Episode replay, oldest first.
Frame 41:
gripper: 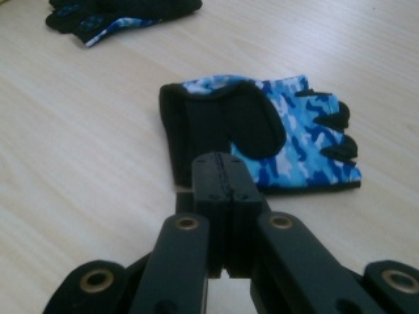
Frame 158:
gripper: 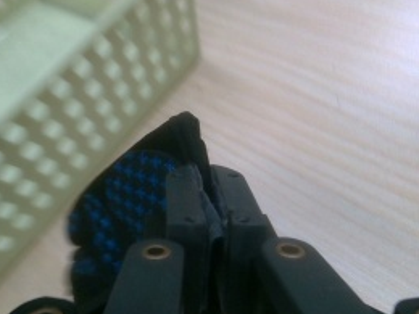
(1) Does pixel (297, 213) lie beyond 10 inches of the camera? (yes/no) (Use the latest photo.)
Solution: No.
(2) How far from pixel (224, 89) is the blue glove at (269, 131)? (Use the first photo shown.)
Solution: Approx. 1.5 inches.
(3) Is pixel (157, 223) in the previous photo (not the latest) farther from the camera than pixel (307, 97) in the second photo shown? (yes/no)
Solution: No.
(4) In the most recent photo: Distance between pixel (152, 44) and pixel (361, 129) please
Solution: Approx. 5.0 inches.
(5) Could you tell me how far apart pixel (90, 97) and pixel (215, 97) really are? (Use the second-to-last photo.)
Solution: Approx. 3.4 inches.
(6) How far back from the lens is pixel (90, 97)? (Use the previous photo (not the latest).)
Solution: Approx. 7.5 inches.
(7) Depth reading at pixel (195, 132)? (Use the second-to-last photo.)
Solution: Approx. 6.4 inches.
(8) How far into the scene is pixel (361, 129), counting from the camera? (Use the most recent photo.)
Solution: Approx. 7.9 inches.
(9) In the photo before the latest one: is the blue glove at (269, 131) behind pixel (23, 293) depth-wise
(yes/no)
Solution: Yes.
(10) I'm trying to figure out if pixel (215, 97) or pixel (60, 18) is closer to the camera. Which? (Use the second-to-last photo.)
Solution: Pixel (215, 97).
